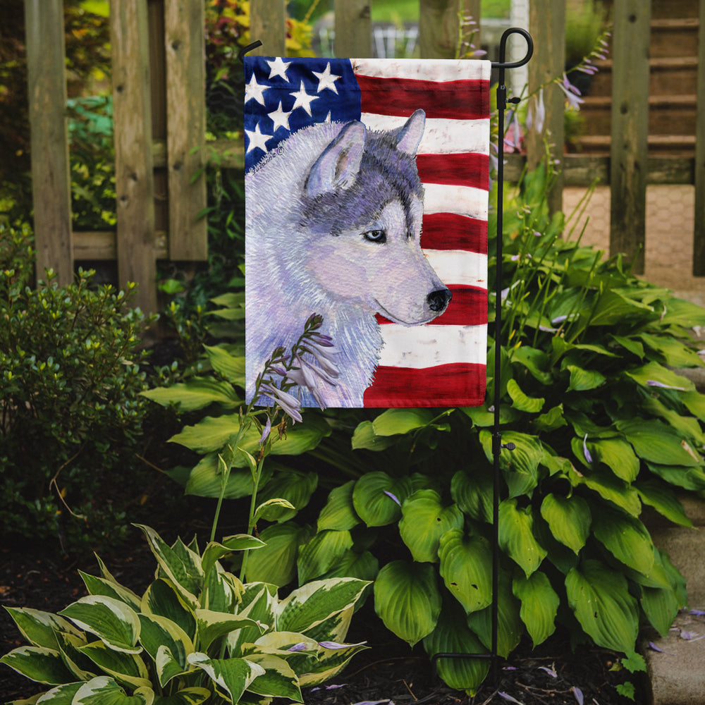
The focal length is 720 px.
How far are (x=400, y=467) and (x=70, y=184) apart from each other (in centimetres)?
231

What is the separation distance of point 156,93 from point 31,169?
814mm

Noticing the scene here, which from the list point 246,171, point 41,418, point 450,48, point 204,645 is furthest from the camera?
point 450,48

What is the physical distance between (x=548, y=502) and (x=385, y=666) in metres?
0.69

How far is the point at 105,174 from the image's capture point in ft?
13.0

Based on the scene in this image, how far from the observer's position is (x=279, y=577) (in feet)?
7.10

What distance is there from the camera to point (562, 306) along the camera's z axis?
8.93 feet

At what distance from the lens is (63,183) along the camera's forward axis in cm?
352

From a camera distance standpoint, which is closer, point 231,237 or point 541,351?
point 541,351

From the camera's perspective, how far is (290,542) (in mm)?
2236

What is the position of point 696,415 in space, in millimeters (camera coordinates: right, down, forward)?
(1222, 224, 2566)

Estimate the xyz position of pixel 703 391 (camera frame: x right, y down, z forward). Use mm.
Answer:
(1432, 160, 2947)

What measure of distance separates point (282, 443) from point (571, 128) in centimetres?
512

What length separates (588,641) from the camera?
223 centimetres

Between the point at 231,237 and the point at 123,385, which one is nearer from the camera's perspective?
the point at 123,385

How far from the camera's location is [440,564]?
2014 millimetres

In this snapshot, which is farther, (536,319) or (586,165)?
(586,165)

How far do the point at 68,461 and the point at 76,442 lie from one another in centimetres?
10

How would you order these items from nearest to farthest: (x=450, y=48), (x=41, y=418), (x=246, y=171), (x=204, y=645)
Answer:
1. (x=204, y=645)
2. (x=246, y=171)
3. (x=41, y=418)
4. (x=450, y=48)

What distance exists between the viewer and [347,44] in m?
3.39

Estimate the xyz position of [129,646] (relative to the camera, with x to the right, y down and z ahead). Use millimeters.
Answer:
(-501, 661, 1620)

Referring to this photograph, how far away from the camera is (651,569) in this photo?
7.00 feet

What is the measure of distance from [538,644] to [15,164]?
12.2 feet
